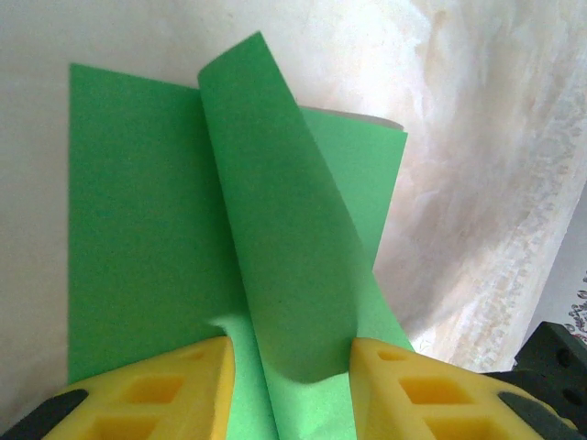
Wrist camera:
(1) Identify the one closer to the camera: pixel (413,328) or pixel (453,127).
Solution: Pixel (453,127).
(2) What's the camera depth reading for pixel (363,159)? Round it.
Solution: 0.11m.
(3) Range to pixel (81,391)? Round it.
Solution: 0.06m.
